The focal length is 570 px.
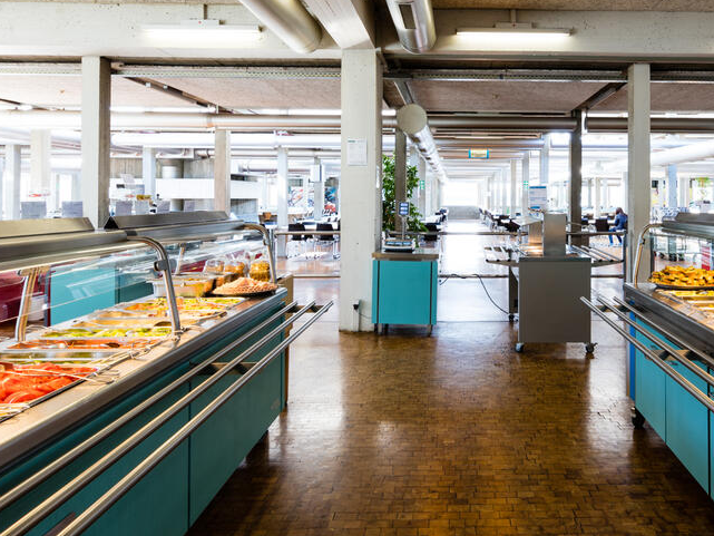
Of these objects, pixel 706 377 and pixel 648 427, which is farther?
pixel 648 427

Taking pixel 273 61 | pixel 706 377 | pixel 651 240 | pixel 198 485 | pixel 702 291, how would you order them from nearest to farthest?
pixel 706 377
pixel 198 485
pixel 702 291
pixel 651 240
pixel 273 61

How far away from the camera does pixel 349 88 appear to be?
646cm

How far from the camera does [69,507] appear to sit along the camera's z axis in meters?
1.93

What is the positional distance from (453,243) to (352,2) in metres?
14.7

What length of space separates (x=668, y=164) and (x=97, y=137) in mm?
16657

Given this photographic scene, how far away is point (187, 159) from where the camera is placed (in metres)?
29.0

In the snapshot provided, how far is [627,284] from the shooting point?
13.2 feet

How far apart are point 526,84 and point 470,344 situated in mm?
4586

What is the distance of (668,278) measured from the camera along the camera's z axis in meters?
3.99

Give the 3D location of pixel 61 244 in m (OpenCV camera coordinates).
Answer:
(-1.08, -0.11, 2.41)

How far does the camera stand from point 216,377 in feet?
8.27

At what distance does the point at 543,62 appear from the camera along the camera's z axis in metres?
6.94

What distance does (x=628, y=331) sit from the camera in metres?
3.50

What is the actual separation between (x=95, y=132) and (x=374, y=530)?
21.0 ft

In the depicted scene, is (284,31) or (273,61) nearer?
(284,31)

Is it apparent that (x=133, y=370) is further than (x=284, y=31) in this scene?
No

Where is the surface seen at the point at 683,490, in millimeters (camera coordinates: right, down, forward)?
(1752, 1193, 2921)

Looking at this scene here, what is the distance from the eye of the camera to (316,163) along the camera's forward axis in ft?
78.2

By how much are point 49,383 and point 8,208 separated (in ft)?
61.6

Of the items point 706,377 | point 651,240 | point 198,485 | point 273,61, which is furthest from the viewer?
point 273,61

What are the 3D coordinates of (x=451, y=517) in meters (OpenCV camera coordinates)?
(0.49, 1.20, 2.90)

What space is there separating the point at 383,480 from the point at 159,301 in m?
1.70
